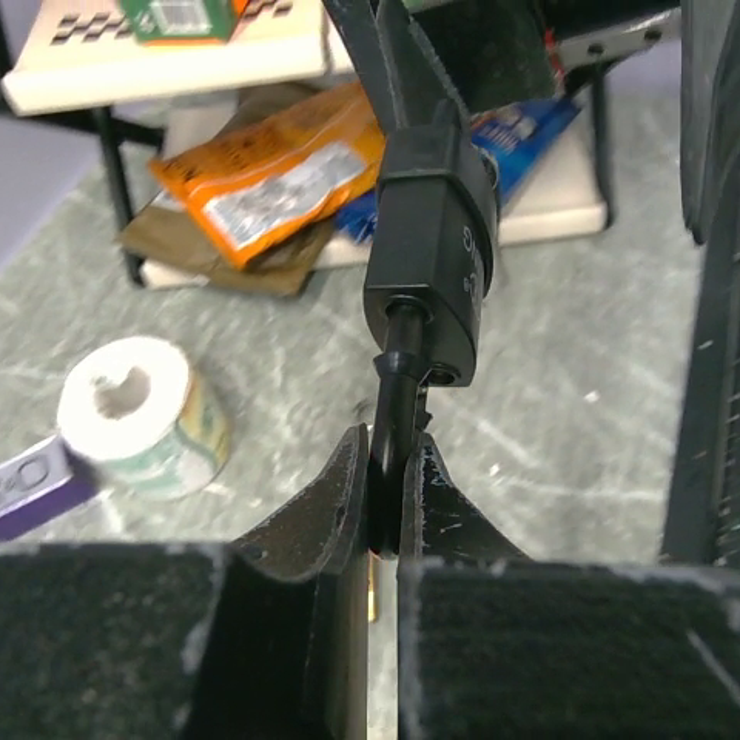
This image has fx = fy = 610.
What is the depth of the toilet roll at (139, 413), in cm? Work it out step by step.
Actual span ≈ 13.5 cm
Edge pixels: (84, 358), (208, 482)
Span in pixels = √((208 − 84)² + (482 − 358)²) = 175 px
Distance = focal length × actual span / span in pixels = 610 × 13.5 / 175 = 47.1 cm
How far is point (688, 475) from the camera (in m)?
0.47
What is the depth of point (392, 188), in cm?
15.2
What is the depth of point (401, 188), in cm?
15.1
